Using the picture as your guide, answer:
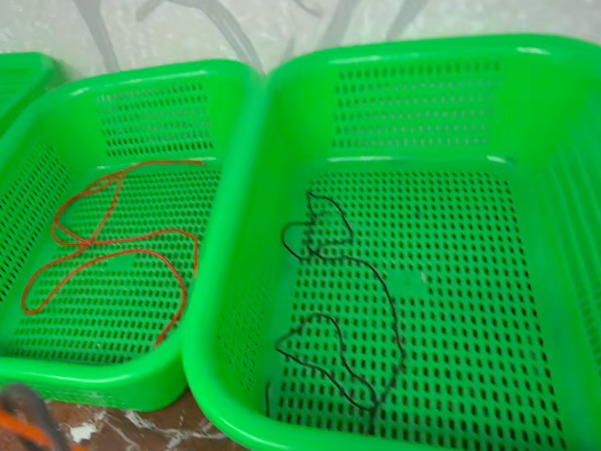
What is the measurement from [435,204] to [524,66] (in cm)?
11.8

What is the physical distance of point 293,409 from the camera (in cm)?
33.2

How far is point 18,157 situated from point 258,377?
13.31 inches

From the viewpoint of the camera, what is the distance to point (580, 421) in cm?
33.3

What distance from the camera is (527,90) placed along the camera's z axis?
48.2 centimetres

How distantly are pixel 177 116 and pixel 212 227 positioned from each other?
10.41 inches

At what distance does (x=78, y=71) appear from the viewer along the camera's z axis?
0.64 meters

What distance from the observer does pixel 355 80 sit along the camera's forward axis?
0.50 meters

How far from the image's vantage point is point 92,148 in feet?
1.84

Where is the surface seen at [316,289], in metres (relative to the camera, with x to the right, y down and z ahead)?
(0.010, 0.050, 0.408)

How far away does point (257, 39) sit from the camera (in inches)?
22.22

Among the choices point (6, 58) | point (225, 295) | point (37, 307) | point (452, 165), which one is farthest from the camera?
point (6, 58)

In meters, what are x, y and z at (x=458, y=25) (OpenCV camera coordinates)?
(0.130, -0.163, 0.518)

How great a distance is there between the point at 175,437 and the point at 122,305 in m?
0.14

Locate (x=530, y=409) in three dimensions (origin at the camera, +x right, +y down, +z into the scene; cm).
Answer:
(13.8, 11.0, 33.7)

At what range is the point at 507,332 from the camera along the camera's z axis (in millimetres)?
380

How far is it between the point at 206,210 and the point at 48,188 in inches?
7.26

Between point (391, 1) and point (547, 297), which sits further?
point (391, 1)

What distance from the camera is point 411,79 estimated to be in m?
0.49

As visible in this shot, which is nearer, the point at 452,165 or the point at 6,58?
the point at 452,165

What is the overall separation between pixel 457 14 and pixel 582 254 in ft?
0.77

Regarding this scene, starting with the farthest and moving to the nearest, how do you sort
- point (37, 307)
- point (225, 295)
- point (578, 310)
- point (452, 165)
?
1. point (452, 165)
2. point (37, 307)
3. point (578, 310)
4. point (225, 295)
